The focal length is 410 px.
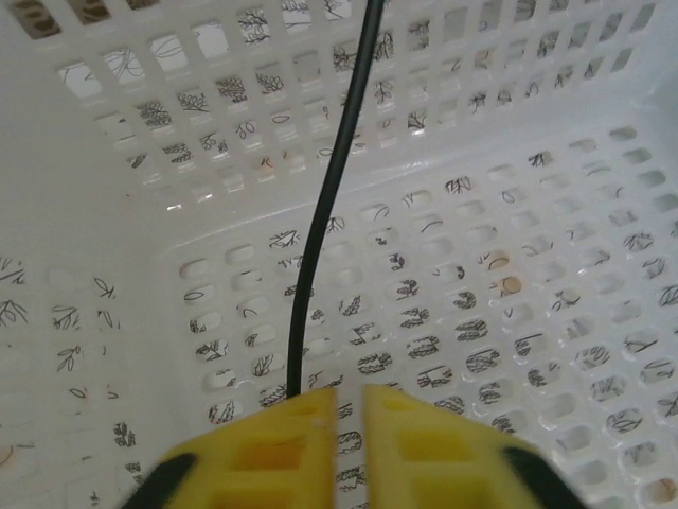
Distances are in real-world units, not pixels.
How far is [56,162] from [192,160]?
0.117 ft

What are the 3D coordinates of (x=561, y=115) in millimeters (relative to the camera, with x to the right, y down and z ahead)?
(77, -49, 144)

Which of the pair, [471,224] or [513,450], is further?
[471,224]

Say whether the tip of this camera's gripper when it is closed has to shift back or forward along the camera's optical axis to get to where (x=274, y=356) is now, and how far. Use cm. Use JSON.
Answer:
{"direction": "forward", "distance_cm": 3.4}

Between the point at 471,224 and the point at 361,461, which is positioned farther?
the point at 471,224

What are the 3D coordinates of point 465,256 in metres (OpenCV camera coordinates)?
(0.040, 0.000, 0.135)

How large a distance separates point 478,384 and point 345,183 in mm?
77

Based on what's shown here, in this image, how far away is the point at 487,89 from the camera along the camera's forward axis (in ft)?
0.45

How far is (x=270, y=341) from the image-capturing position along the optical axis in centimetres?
12.9

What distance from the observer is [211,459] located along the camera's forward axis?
0.217 ft

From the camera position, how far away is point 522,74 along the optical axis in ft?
0.44

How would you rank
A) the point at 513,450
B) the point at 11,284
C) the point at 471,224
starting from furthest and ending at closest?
the point at 471,224, the point at 11,284, the point at 513,450

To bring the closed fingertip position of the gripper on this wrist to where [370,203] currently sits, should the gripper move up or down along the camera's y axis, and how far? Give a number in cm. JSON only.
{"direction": "up", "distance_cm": 5.2}

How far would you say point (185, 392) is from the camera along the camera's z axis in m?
0.12

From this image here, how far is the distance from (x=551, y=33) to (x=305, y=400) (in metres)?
0.13

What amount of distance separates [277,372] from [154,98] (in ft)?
0.28

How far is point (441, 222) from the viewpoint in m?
0.14

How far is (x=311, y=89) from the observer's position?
0.12 metres

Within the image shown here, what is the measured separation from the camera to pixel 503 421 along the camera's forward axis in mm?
120

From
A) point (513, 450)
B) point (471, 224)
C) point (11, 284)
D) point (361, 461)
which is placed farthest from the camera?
point (471, 224)

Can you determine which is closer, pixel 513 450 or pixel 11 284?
pixel 513 450

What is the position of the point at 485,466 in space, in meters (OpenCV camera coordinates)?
(0.021, 0.031, 0.061)

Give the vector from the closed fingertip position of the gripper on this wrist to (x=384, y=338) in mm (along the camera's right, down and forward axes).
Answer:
(11, -8, 34)

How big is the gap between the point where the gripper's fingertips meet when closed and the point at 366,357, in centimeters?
3.4

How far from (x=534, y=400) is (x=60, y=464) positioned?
12.6 centimetres

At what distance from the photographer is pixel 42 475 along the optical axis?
0.303 feet

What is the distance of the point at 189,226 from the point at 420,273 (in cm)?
7.8
